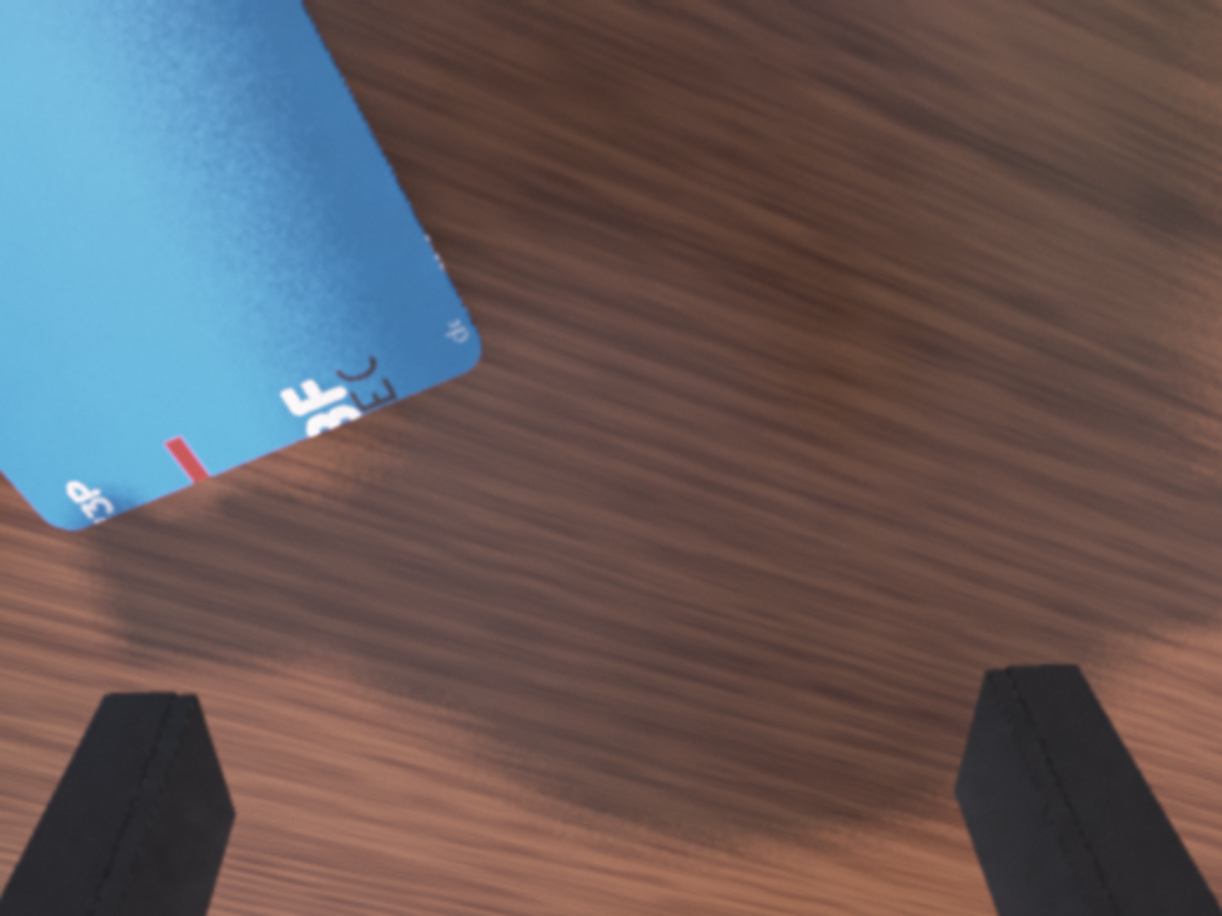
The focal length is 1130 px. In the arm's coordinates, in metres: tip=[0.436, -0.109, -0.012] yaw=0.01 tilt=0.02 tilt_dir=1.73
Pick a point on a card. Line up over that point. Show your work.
Card: pixel (130, 236)
Going straight down, the gripper lands at: (588, 538)
Gap right in the image ~ -0.042 m
Gap up in the image ~ 0.036 m
Image right, in the arm's axes = (cos(yaw), sin(yaw)) = (cos(0.01), sin(0.01)) = (1.000, 0.010)
Image up, in the arm's axes = (-sin(yaw), cos(yaw)) = (-0.010, 1.000)
Move = gap right * image right + gap up * image up = -0.042 * (1.000, 0.010) + 0.036 * (-0.010, 1.000) = (-0.042, 0.036) m
Goal = tip + move = (0.436, -0.109) + (-0.042, 0.036) = (0.394, -0.073) m
Distance to move = sqrt((-0.042)**2 + 0.036**2) = 0.055 m
Lined up before the move (within 0.02 m)? 0.055 >= 0.02, so no
